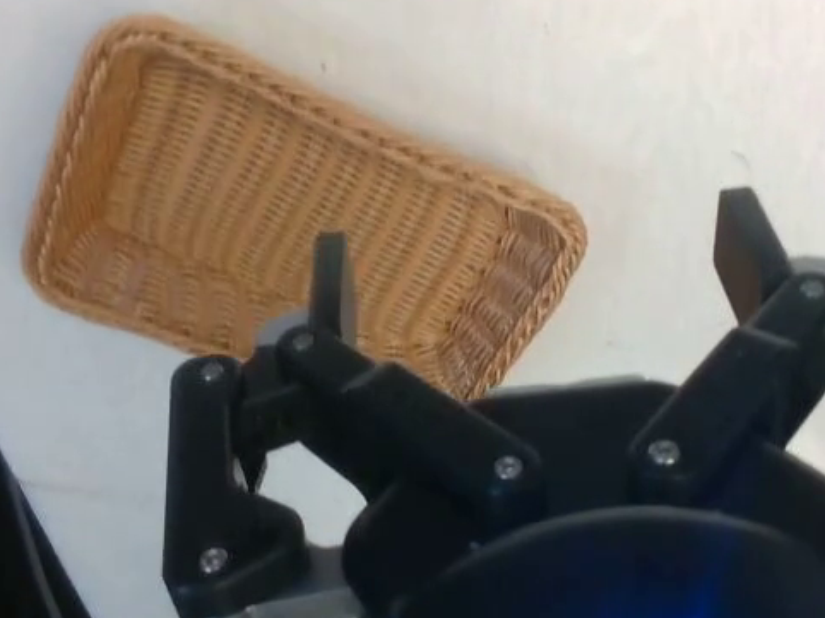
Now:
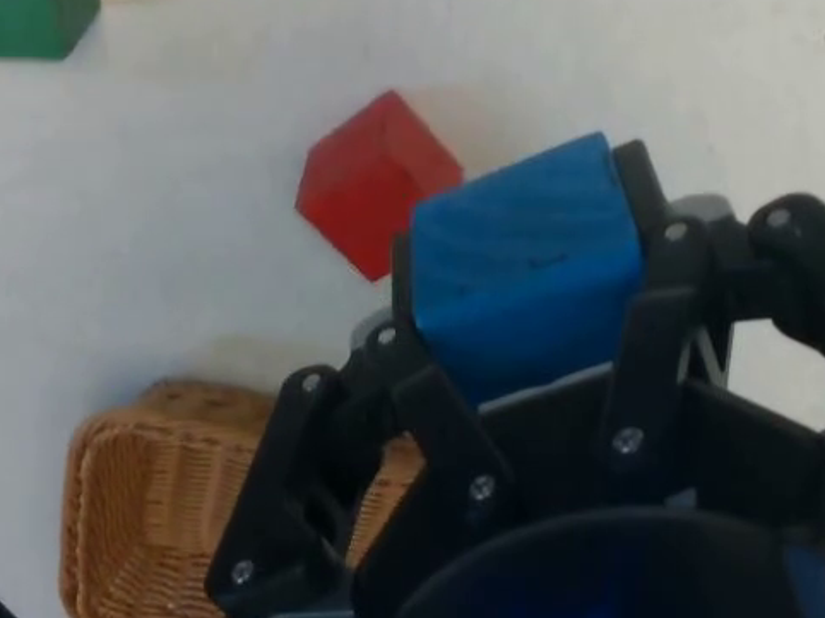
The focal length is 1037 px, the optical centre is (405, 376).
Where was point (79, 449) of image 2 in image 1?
[96, 54]
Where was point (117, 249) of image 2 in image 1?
out of view
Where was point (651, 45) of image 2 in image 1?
out of view
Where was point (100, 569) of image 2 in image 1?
[65, 225]
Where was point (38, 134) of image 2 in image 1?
out of view
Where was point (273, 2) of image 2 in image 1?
out of view
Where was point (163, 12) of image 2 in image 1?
out of view
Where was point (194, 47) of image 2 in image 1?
out of view
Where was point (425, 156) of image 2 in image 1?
out of view
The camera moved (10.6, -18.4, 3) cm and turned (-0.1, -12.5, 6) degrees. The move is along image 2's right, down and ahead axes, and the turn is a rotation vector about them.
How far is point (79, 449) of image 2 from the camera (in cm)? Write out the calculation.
Same point in image 1: (96, 54)
Lens distortion: small
Corrected for the turn = (96, 54) rotated by (0.1, 12.5, -6) degrees = (300, 87)
Disparity in y = 87 − 449 = -362 px
Pixels from centre = 87 − 376 = -289 px
Depth = (focal length × move down − pixels from centre × move ahead) / disparity = (1037 × (-18.4) − (-289) × 3) / (-362) = (-19080.8 − (-867)) / (-362) = -18213.8 / (-362) = 50.3 cm
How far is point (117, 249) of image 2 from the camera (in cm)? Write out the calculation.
Same point in image 1: out of view, so can't triangulate
Estimated depth ≈ 50.3 cm
